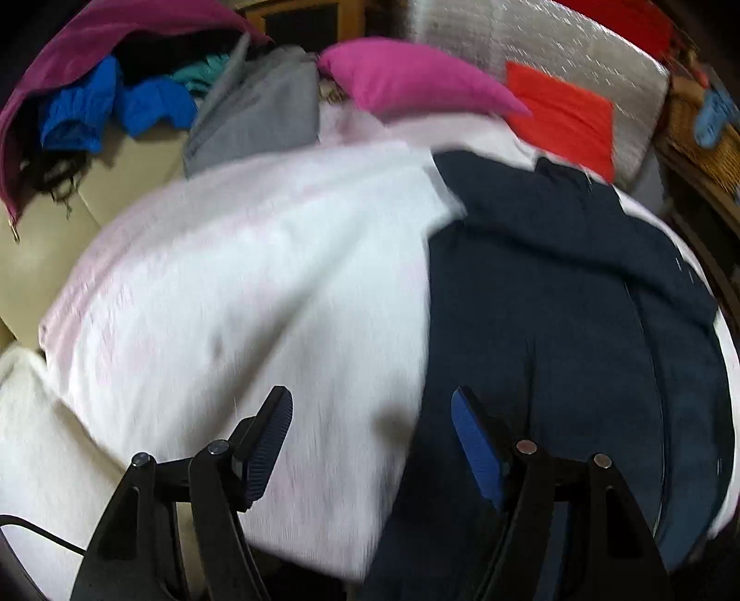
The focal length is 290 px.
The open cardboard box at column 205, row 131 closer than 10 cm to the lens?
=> Not in the image.
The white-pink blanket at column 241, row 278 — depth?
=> 22.4 cm.
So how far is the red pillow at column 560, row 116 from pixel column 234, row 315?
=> 99.0 cm.
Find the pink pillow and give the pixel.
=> column 416, row 79
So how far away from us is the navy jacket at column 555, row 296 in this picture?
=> 21.0 cm.
